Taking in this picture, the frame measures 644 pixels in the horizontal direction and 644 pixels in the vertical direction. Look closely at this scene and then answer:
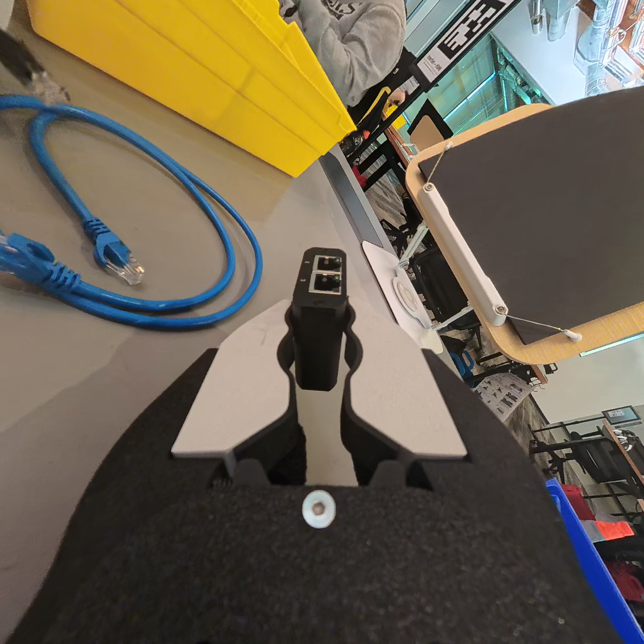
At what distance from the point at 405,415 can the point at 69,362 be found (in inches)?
5.66

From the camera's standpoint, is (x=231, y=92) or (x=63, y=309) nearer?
(x=63, y=309)

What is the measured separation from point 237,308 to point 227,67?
0.710ft

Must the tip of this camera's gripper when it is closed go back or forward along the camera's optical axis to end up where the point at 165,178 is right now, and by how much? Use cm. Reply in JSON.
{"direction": "forward", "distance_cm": 7.1}

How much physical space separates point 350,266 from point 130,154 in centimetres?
27.2

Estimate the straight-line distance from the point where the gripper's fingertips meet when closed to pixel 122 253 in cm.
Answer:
11.3

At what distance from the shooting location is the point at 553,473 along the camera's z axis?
3.759 m

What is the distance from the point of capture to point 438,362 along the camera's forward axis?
0.290ft

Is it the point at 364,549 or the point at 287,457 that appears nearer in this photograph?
the point at 364,549

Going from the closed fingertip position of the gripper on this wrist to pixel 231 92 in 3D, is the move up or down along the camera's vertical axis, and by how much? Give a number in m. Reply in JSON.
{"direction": "up", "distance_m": 0.207}

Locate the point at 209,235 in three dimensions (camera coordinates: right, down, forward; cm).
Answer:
(-9.2, -7.0, 22.0)

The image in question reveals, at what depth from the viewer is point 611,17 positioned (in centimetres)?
289.2

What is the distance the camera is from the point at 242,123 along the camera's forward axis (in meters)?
0.289

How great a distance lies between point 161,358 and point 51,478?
0.063 meters

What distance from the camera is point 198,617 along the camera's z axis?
0.038 m

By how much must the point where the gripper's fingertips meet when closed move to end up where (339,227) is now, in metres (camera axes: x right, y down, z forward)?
(0.030, -0.144, 0.297)

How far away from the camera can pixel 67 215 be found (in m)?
0.149

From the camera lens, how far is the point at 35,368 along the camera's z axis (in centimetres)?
11.2

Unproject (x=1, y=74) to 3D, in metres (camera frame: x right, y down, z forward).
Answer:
(-0.188, -0.145, 0.158)

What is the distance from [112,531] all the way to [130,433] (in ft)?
0.071

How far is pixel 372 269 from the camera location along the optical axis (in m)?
0.459

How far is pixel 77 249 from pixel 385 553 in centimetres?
19.0

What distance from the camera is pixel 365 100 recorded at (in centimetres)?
116.6

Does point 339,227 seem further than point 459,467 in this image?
Yes

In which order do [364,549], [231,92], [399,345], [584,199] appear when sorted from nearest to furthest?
[364,549] → [399,345] → [231,92] → [584,199]

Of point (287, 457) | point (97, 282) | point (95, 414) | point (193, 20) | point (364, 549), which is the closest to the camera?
point (364, 549)

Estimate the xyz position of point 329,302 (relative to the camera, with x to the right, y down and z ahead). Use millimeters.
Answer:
(3, -8, 105)
